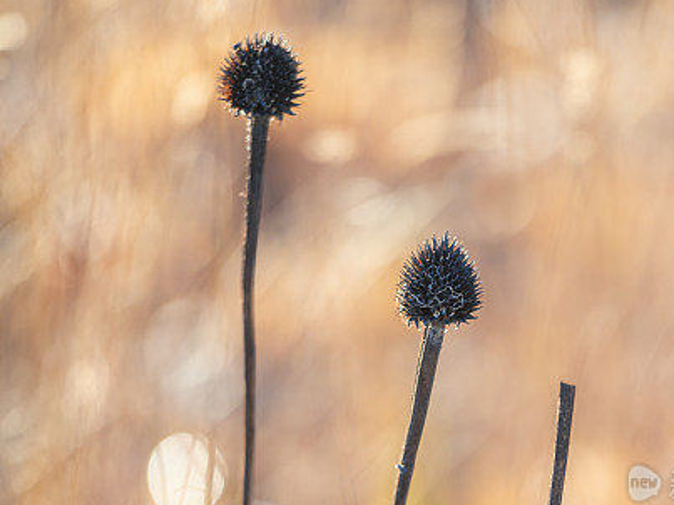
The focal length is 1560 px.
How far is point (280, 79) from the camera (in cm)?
43.6
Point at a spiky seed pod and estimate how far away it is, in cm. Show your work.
Pixel: (439, 285)
Endpoints: (428, 325), (449, 234)
Size in the image = √((449 − 428)² + (325 − 234)²) = 93 px
True size ≈ 2.4 cm
Distance = focal length × true size ÷ size in the image = 1560 × 2.4 ÷ 93 = 40.3 cm
